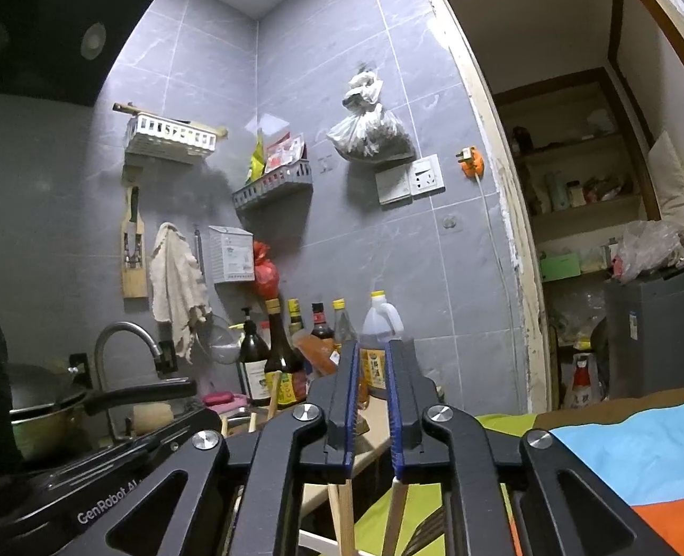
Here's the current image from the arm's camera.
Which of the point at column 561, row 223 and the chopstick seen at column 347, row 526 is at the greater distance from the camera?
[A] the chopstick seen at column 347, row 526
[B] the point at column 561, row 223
B
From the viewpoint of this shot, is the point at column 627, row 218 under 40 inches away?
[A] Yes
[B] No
B
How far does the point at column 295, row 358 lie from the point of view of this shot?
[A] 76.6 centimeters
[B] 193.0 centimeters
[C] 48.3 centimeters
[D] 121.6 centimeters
A
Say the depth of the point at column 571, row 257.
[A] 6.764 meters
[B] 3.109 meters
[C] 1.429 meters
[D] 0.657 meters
C
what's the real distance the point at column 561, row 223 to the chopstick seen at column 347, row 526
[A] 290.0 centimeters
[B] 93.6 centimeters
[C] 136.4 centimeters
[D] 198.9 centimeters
D
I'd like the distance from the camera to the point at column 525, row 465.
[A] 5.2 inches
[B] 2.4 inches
B
